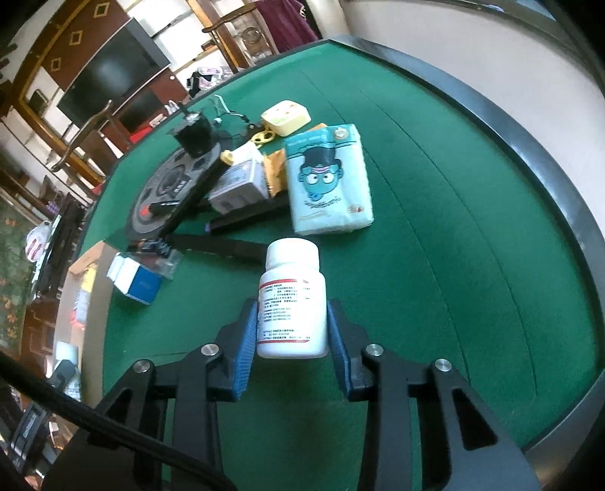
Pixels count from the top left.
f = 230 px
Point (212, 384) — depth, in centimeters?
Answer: 6.2cm
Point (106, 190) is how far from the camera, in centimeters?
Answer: 54.7cm
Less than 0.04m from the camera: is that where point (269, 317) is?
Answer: no
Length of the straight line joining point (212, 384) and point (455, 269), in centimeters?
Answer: 14.9cm
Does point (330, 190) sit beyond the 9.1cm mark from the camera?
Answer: yes
